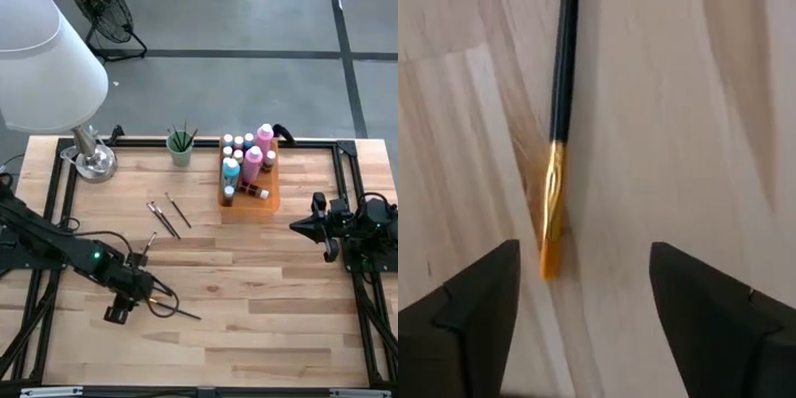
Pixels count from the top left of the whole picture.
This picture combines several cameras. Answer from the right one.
Do the fingers need to come up or go down in the wrist cam's view to aim at the thin dark-handled paintbrush at (559, 132)? up
By how much, and which way, is the thin dark-handled paintbrush at (559, 132) off to the side of the gripper? left: 0.008 metres
How far into the scene is the thin dark-handled paintbrush at (559, 132), counting from the camera? 0.145 metres
